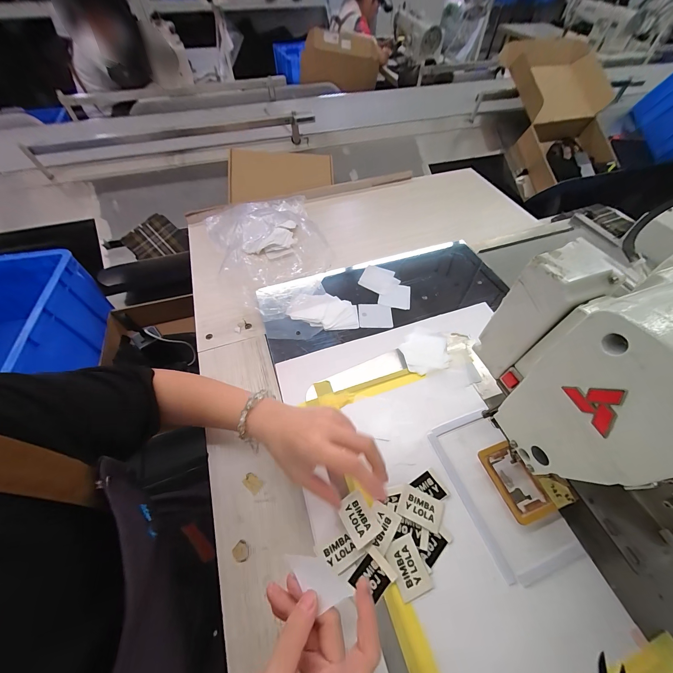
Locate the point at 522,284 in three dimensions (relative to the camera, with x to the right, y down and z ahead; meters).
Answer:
(0.153, -0.043, 0.233)

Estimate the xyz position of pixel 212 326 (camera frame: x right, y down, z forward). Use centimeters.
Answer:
(-22.2, -1.8, 50.7)

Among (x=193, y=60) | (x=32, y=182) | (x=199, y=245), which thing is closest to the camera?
(x=199, y=245)

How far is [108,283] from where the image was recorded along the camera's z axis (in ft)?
2.636

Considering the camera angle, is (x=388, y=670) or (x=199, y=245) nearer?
(x=388, y=670)

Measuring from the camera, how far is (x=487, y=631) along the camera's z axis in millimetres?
273

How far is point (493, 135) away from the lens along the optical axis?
4.123ft

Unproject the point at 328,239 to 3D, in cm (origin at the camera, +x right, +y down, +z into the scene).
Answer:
(-1.7, -22.3, 65.2)

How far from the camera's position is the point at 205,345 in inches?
19.15

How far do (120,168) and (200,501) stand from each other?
0.949m

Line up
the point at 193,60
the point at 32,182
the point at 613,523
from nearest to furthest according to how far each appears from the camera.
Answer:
the point at 613,523 < the point at 32,182 < the point at 193,60

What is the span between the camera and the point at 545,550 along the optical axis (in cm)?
30.7

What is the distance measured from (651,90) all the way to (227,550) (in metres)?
2.328

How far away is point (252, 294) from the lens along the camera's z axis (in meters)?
0.539

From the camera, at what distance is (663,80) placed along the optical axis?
128.6 centimetres

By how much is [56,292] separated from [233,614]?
32.57 inches

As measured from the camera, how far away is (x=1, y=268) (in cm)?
66.0

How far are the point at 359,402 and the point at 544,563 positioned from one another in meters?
0.260

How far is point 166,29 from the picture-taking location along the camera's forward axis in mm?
1279

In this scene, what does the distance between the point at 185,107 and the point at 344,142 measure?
2.139ft

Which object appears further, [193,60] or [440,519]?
[193,60]

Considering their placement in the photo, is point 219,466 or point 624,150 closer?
point 219,466

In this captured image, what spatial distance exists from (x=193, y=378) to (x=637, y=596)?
1.792 feet
